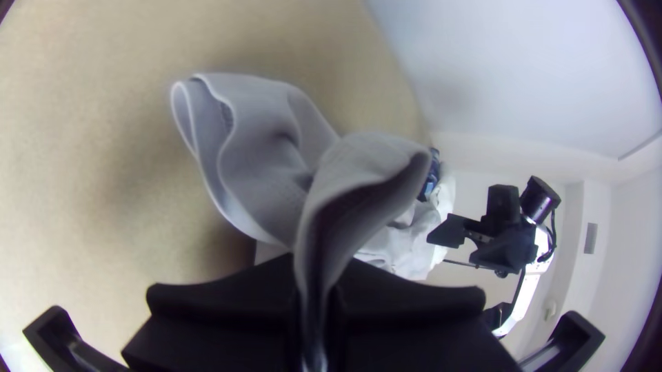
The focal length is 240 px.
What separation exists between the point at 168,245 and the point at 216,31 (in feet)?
0.366

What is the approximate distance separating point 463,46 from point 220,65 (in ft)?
2.034

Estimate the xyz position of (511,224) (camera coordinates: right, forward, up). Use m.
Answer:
(0.260, 0.232, -0.044)

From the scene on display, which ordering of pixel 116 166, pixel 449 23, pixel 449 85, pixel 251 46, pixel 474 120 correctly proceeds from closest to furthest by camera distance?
pixel 116 166
pixel 251 46
pixel 449 23
pixel 449 85
pixel 474 120

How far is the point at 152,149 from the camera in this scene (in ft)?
0.277

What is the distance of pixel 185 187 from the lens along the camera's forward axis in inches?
3.96

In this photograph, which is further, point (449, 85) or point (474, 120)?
point (474, 120)

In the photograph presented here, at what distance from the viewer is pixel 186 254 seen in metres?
0.103

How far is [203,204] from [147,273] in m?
0.045

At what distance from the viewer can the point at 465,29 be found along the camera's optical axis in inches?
14.67

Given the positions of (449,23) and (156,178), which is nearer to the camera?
(156,178)

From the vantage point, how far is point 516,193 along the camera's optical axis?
9.64 inches

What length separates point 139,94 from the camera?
0.075 meters

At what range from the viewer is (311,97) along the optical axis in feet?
0.561

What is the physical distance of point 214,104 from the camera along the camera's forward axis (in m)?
0.095

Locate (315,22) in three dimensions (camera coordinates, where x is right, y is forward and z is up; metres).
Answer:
(0.001, 0.161, 0.139)

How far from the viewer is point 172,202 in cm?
9.6

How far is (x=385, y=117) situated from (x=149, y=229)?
0.303 meters

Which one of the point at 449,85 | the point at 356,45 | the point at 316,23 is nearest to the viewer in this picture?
the point at 316,23

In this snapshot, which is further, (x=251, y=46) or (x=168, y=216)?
(x=251, y=46)

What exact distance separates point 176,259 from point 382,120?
28.6 cm

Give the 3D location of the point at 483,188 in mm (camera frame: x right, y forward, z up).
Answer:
(1449, 1671, 20)
